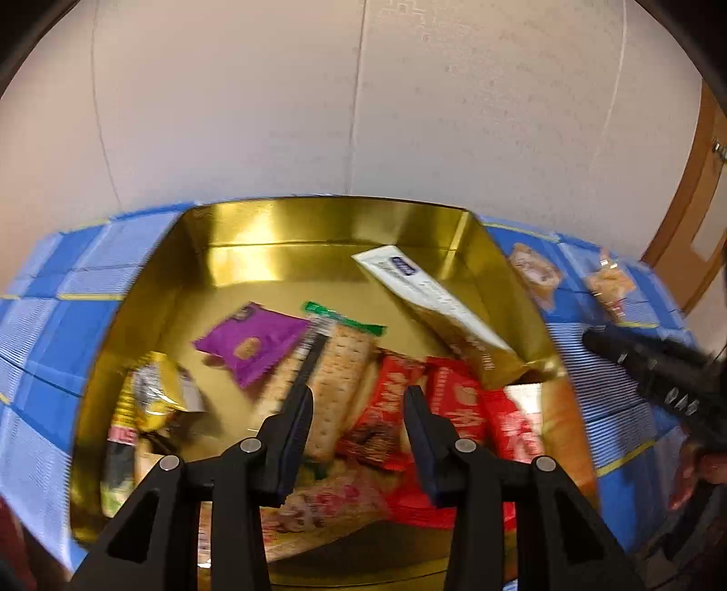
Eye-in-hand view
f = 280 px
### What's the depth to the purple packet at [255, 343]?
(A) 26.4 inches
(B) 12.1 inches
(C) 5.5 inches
(C)

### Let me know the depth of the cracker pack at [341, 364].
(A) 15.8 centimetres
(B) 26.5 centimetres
(A)

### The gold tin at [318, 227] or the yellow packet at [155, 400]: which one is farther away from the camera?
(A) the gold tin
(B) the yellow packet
(A)

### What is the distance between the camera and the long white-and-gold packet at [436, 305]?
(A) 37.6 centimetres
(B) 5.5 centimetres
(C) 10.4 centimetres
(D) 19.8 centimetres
(D)

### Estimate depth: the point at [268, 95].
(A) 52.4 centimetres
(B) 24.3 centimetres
(B)

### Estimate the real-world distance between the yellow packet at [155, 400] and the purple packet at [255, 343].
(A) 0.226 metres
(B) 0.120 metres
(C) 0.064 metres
(C)

